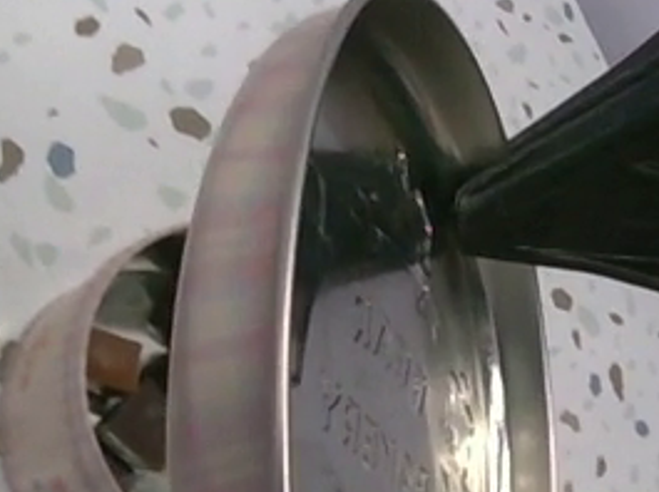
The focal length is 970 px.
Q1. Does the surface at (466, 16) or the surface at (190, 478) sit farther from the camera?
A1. the surface at (466, 16)

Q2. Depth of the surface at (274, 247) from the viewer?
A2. 0.096 m

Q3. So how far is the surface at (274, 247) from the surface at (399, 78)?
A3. 0.087 m

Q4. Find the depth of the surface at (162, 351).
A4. 0.395 m

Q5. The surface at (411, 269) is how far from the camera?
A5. 0.174 m

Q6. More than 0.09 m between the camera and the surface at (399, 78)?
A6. yes

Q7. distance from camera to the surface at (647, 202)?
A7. 0.179 m

